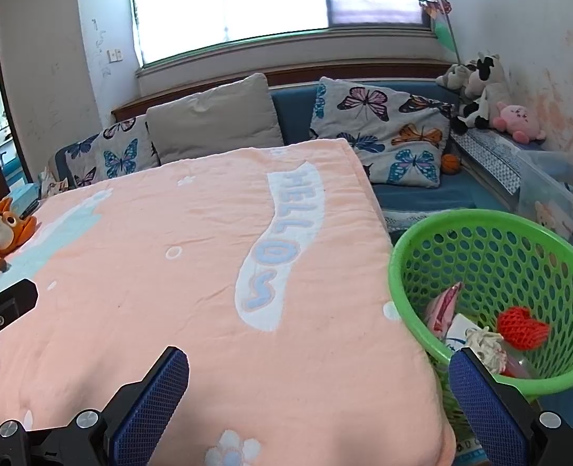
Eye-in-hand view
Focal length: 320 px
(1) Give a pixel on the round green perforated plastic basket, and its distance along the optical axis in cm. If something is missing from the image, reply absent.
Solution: (500, 298), 40.6 cm
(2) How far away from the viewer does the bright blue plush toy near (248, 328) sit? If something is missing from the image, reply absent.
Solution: absent
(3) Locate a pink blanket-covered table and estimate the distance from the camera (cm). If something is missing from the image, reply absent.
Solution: (190, 256), 41.2 cm
